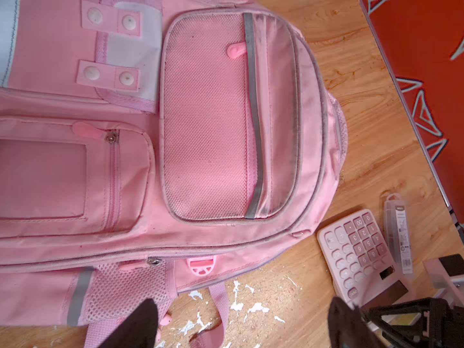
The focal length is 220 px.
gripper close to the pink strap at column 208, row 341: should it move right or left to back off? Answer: Right
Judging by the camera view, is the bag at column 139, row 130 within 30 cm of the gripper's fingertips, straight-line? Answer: Yes
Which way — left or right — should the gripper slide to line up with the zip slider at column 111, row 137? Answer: Left
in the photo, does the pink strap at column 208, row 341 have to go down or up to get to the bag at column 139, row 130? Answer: Up
